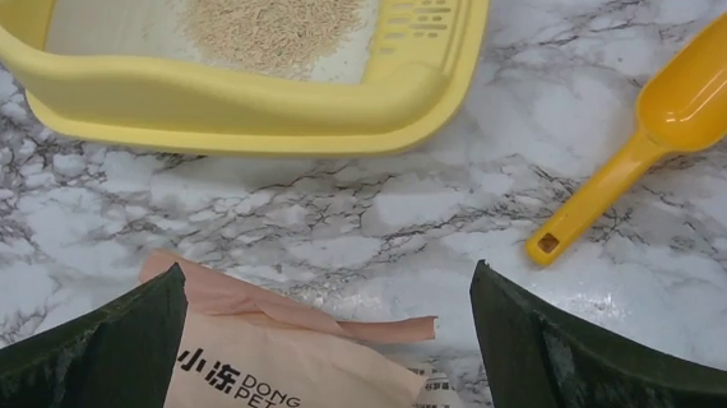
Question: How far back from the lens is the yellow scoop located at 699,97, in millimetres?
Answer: 322 millimetres

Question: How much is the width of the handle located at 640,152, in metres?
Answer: 0.021 metres

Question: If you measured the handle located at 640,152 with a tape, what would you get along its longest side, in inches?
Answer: 4.4 inches

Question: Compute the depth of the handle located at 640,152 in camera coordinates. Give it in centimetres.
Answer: 33.2 centimetres

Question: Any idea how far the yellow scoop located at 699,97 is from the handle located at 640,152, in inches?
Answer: 1.9 inches

